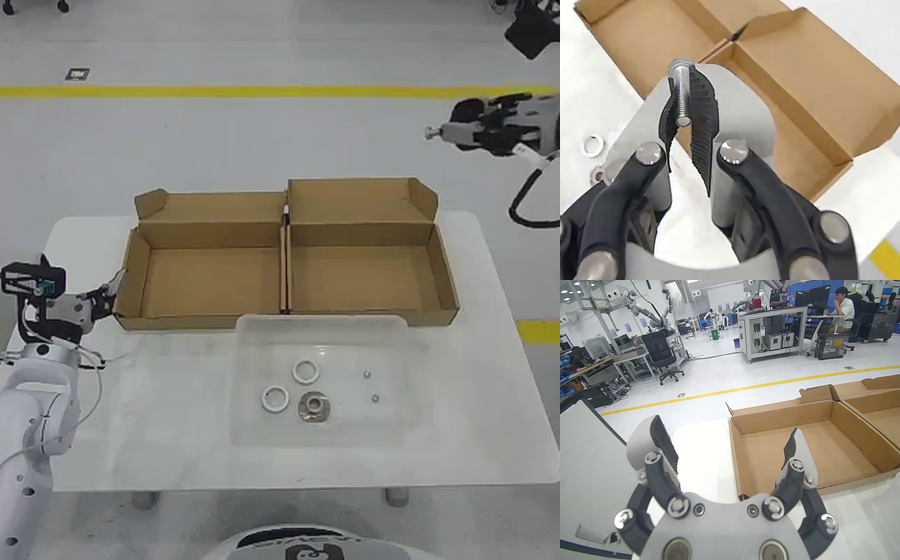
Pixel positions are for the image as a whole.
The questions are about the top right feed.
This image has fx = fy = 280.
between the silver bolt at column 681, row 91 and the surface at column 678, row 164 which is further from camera surface at column 678, row 164
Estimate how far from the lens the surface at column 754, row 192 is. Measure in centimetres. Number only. 8.1
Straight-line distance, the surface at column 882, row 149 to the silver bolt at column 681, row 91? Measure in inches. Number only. 21.7
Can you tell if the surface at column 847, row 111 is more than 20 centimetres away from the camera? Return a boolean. true
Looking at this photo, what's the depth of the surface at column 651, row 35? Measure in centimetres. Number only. 63.1
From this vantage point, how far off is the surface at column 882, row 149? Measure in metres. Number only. 0.573
